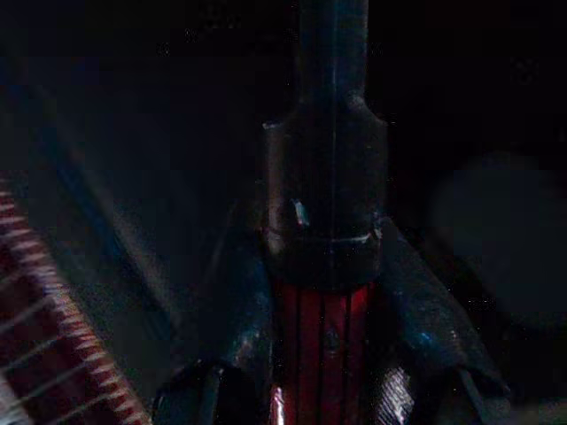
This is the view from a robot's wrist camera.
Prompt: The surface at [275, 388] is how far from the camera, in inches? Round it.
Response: ~3 inches

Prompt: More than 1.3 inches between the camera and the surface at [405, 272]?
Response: Yes

